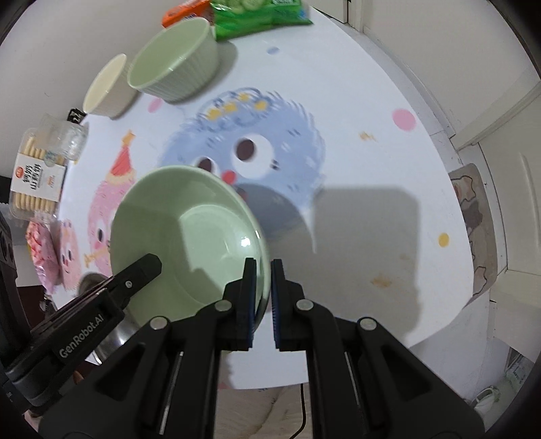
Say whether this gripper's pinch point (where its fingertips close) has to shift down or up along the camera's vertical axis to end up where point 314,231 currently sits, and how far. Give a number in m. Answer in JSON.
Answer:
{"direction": "up", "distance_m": 0.021}

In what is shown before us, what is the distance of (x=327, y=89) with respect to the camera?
17.0 centimetres

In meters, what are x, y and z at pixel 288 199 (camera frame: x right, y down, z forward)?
(0.022, -0.011, 0.173)

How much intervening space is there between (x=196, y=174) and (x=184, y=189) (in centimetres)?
2.4

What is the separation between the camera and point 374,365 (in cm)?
4.3

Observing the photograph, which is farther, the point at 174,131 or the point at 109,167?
the point at 109,167

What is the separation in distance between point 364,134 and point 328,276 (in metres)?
0.127

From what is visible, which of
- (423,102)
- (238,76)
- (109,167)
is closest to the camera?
(423,102)

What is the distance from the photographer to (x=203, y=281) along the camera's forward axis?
153 millimetres

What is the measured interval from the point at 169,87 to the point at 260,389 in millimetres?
339

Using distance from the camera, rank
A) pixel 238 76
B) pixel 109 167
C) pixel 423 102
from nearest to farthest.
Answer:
pixel 423 102 → pixel 238 76 → pixel 109 167

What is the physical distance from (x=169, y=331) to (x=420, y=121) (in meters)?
0.242

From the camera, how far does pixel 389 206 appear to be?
5.86 inches

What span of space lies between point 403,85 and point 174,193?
238 millimetres

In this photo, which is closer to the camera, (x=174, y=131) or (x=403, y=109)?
(x=403, y=109)

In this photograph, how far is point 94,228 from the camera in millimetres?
250

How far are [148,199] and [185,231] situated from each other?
4.0cm

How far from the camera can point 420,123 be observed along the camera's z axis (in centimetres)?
14.2

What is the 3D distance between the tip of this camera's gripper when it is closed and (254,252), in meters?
0.017

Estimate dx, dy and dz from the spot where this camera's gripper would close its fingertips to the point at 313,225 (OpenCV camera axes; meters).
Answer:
(0.041, -0.026, 0.037)

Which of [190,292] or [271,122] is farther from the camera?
[271,122]

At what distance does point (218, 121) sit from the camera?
19.9 cm

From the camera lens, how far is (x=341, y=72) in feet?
0.547

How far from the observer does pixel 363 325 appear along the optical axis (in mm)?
62

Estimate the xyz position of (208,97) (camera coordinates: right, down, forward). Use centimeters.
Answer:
(-6.0, -13.2, 20.6)

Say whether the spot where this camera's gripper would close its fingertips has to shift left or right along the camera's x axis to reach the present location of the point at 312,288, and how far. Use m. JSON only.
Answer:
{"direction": "right", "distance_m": 0.041}

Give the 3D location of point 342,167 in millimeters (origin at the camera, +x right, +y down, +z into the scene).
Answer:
(68, -38, 162)
